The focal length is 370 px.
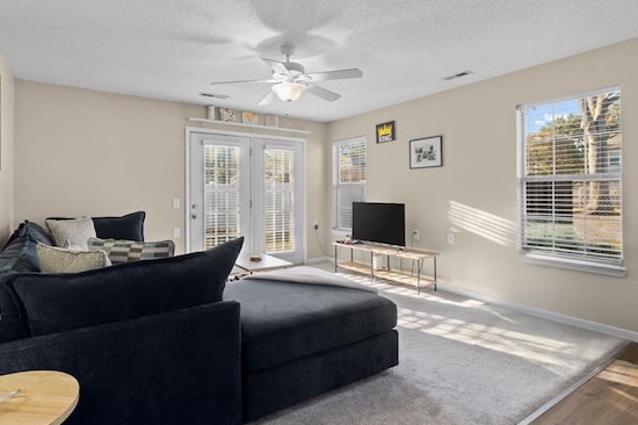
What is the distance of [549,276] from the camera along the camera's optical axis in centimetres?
376

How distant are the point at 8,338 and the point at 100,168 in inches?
140

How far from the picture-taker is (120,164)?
458 cm

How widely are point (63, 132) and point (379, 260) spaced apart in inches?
174

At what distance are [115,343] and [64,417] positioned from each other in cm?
46

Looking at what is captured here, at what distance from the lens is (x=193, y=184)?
5.14 meters

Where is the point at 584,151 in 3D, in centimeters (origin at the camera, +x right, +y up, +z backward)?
(245, 57, -354)

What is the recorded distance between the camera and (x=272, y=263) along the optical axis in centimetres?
389

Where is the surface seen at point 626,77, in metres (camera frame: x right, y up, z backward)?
(2.59, 1.14, -3.23)

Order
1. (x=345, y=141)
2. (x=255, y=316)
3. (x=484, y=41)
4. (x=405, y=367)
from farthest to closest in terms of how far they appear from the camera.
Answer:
(x=345, y=141)
(x=484, y=41)
(x=405, y=367)
(x=255, y=316)

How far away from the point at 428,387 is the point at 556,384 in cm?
82

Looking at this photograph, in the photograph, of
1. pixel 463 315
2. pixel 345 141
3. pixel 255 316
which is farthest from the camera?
pixel 345 141

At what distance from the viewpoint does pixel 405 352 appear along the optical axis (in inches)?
115

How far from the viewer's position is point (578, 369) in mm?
2670

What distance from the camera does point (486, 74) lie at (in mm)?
4061

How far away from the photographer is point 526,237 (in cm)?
398

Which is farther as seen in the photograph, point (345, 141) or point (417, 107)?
point (345, 141)

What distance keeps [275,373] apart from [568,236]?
3169 millimetres

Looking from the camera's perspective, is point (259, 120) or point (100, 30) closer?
point (100, 30)

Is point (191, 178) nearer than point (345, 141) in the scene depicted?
Yes

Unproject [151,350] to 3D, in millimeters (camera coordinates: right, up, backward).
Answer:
(-730, -597, -1586)

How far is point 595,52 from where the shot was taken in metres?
3.41

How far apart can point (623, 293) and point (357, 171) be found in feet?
12.1
